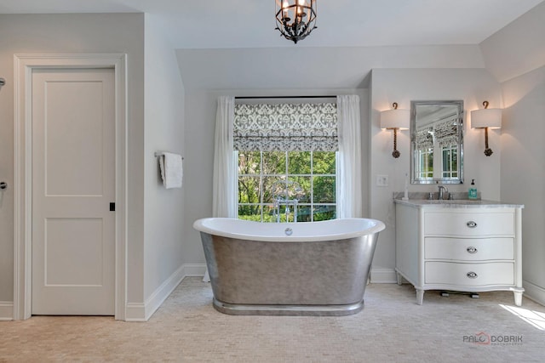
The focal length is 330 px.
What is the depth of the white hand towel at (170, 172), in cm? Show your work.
Opposite edges: (170, 152), (171, 188)
Real size ≈ 32.0 cm
Size in the image = √((171 - 170)² + (188 - 152)²) = 36 px
Depth = focal length × real size / size in the image = 330 × 32.0 / 36 = 293.3 cm
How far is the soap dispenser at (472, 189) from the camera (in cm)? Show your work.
Opposite edges: (472, 178), (472, 199)
Real size ≈ 20.6 cm
Size in the image = 199 - 178 = 21 px
Depth = focal length × real size / size in the image = 330 × 20.6 / 21 = 323.7 cm
